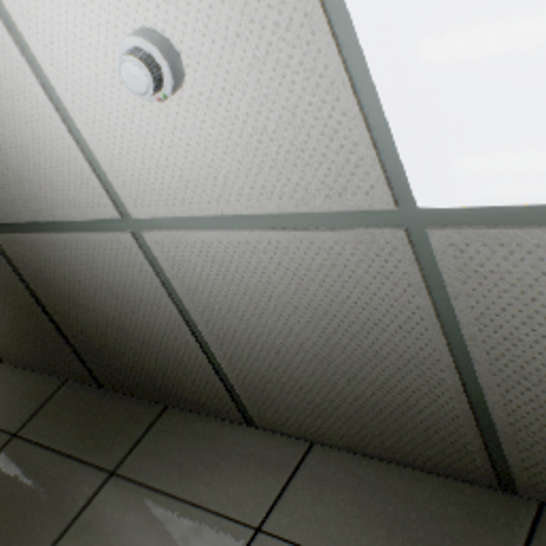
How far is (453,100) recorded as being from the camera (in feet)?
4.20

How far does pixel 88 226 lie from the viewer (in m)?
2.36

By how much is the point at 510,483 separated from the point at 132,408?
1738mm

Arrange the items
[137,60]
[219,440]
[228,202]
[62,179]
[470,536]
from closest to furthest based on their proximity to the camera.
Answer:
[137,60], [228,202], [470,536], [62,179], [219,440]

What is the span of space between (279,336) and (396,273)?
58cm

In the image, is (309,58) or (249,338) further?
(249,338)

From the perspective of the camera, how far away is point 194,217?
78.1 inches

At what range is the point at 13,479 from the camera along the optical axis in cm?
304

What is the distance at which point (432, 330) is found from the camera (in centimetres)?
173

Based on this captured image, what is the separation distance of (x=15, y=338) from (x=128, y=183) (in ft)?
6.18

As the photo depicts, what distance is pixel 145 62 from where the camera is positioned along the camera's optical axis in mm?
1537

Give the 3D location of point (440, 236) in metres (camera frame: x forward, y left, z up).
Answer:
(1.51, -0.36, 0.08)

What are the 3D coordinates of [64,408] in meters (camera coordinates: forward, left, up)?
(3.34, 1.05, -0.68)

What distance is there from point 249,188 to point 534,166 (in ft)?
2.34

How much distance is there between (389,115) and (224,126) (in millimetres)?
447

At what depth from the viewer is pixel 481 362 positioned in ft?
5.61

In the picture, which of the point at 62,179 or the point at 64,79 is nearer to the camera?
the point at 64,79

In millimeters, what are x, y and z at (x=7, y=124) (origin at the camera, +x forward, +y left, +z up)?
(2176, 874, 487)

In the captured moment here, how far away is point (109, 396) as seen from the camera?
3.27 m

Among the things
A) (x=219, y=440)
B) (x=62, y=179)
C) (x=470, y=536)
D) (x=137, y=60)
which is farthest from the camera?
(x=219, y=440)

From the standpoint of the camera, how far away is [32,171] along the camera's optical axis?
2285 millimetres

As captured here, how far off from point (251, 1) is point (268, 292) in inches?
34.5
